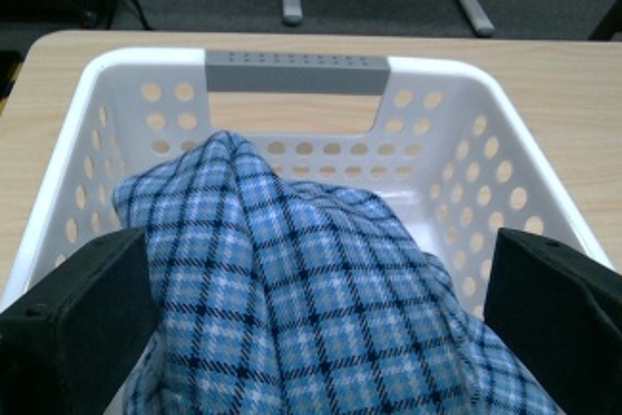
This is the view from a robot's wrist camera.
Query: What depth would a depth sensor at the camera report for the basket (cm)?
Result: It's roughly 19 cm from the lens.
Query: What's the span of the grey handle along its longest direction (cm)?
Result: Probably 8 cm.
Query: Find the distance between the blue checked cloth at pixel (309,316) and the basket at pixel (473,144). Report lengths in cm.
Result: Around 13 cm, point to point.
